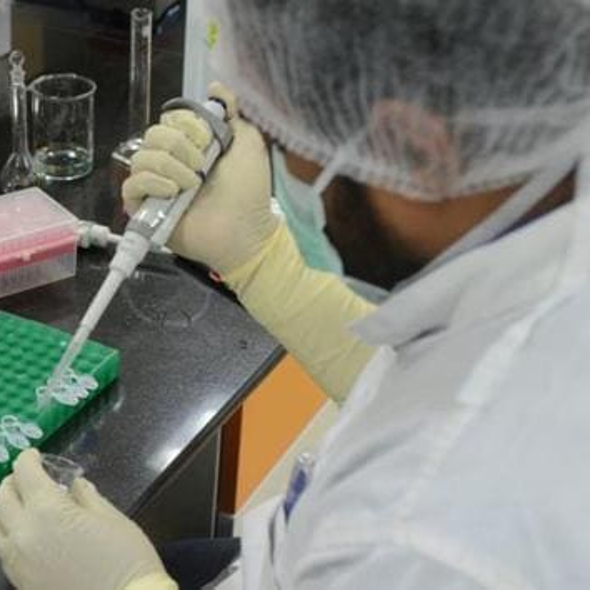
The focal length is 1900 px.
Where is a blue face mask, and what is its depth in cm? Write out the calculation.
Location: (314, 225)
Opposite edges: (272, 154), (374, 302)
Span in the image = sqrt((374 - 272)^2 + (302 - 154)^2) = 180 px
Physical span: about 10.9 cm
Distance from the camera = focal length * physical span / span in the image = 1900 * 10.9 / 180 = 115.1 cm
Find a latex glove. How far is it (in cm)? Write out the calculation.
Location: (222, 194)
Opposite edges: (164, 114), (250, 257)
Span in the image = sqrt((250 - 164)^2 + (257 - 114)^2) = 167 px
Physical span: about 12.9 cm
Distance from the camera = focal length * physical span / span in the image = 1900 * 12.9 / 167 = 146.8 cm
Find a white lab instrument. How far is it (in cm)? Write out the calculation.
Location: (145, 232)
Opposite edges: (52, 389), (222, 109)
Span in the image = sqrt((222 - 52)^2 + (389 - 109)^2) = 328 px
Physical span: about 24.5 cm
Distance from the camera = focal length * physical span / span in the image = 1900 * 24.5 / 328 = 141.9 cm
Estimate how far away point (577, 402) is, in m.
1.027
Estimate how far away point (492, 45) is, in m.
1.003
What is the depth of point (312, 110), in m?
1.069
